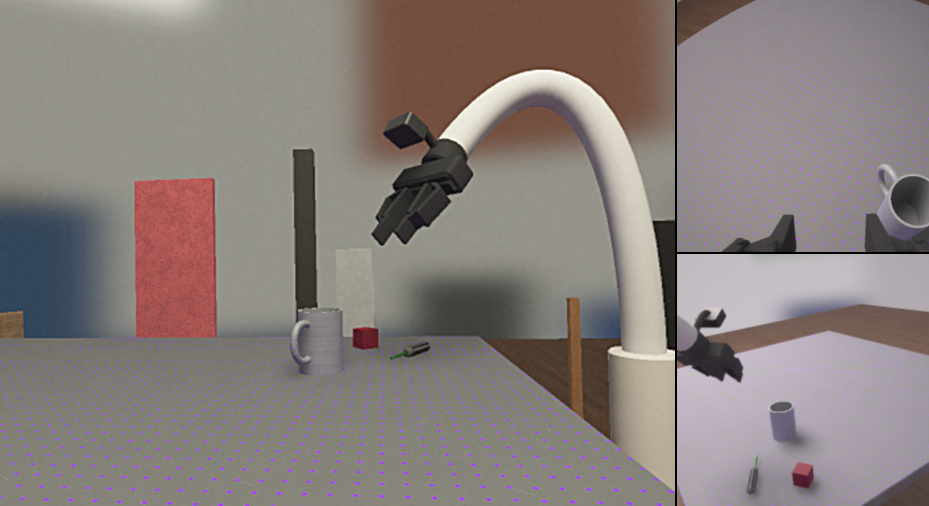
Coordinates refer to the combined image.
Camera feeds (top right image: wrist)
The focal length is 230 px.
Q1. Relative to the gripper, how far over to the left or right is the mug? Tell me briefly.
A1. 11.2 cm right or so.

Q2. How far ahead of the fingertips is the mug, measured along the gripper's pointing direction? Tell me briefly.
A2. 18.6 cm ahead.

